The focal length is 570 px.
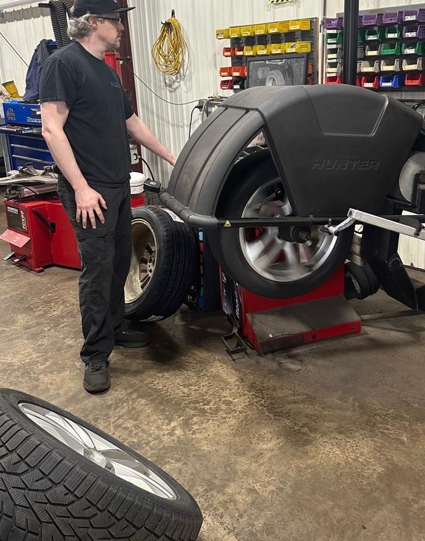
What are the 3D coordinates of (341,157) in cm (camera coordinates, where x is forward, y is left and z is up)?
(222, -51, 44)

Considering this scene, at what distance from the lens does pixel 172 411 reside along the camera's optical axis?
2.37 meters

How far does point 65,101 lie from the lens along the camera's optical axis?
2.27m

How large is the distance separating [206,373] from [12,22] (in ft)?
21.9

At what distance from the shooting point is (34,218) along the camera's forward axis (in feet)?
13.3

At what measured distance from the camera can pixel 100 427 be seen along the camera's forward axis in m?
2.28

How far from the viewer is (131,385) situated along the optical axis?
8.50 ft

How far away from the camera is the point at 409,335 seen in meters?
2.94

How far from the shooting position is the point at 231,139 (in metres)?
2.15

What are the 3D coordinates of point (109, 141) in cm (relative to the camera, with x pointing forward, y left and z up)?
(242, 44, 55)

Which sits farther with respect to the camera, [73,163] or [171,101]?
[171,101]

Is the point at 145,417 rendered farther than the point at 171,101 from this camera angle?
No

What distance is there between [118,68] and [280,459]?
405 cm

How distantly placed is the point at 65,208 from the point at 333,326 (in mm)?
1432

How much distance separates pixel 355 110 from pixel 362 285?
3.32 ft

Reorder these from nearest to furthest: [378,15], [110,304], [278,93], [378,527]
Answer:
[378,527] < [278,93] < [110,304] < [378,15]

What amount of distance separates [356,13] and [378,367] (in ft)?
5.39

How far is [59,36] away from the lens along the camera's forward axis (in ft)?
19.3

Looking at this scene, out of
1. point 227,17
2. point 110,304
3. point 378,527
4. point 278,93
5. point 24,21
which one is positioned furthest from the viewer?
point 24,21

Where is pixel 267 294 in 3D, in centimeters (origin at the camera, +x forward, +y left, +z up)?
(260, -25, -11)

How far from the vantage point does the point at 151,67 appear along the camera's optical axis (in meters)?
5.62

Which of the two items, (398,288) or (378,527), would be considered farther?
(398,288)

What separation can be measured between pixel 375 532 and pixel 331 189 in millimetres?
1251
